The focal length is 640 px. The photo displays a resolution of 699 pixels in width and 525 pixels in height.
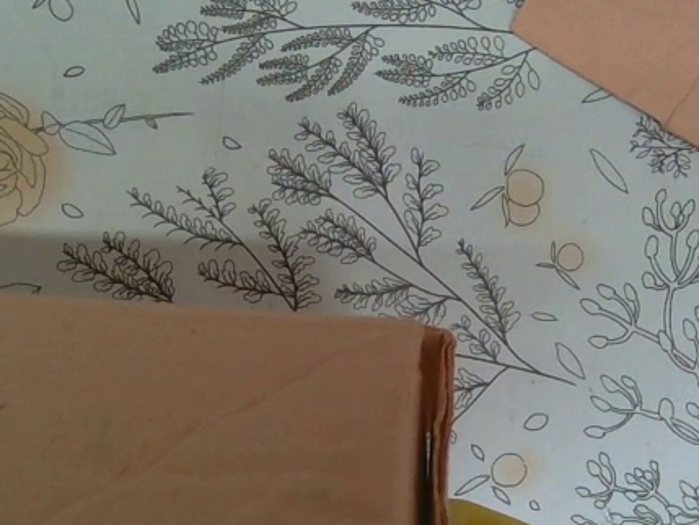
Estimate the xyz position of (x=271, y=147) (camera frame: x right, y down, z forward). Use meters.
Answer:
(-0.017, -0.026, 0.148)

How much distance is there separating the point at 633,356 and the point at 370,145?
0.083 meters

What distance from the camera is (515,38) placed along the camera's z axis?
149 millimetres

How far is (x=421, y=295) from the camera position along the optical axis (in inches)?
5.93

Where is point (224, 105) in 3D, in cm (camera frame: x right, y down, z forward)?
(-2.8, -3.5, 14.7)

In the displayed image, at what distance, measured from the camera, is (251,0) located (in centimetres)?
14.6

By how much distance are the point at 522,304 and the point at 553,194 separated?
0.090 feet

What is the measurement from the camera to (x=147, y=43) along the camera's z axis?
0.146 m

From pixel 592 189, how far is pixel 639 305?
1.24 inches

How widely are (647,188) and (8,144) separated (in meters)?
0.147

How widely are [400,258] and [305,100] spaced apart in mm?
42

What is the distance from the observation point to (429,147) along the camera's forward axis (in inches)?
5.87

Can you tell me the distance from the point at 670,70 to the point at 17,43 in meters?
0.146

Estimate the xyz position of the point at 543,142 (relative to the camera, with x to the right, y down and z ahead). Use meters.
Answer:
(0.047, -0.029, 0.150)

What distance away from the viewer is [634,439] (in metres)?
0.154

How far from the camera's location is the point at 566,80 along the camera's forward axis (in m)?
0.150

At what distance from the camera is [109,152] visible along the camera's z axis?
0.479ft

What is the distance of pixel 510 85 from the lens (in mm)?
149
